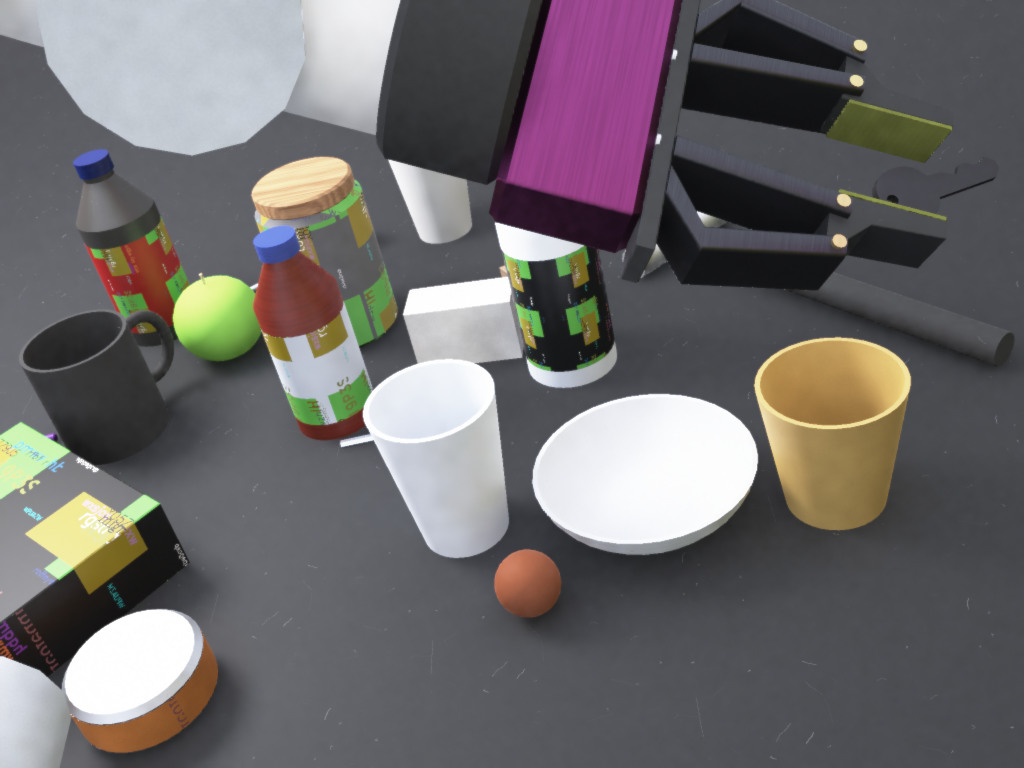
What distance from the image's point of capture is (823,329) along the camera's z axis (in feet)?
2.812

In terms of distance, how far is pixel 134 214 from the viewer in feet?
3.190

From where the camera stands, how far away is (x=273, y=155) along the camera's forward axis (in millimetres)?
1344

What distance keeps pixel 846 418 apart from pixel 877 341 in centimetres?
14.0

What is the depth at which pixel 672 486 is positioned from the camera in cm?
74.5

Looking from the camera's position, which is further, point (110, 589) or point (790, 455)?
point (110, 589)

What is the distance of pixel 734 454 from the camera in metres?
0.732

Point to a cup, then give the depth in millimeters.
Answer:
[834, 457], 645 millimeters

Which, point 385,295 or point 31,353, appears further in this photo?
point 385,295

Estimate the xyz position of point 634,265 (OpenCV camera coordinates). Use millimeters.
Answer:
(38, -36, 350)

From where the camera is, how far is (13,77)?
5.962 ft

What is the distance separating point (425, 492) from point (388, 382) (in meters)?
0.076

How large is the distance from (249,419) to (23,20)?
23.49 inches

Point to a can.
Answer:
(140,681)

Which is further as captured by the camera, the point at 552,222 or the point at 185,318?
the point at 185,318

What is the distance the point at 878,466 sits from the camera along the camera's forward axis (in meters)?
0.658

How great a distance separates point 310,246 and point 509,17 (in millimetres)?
584

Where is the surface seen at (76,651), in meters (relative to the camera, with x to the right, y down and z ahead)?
(-0.280, 0.172, 0.732)

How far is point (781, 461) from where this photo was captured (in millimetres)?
678
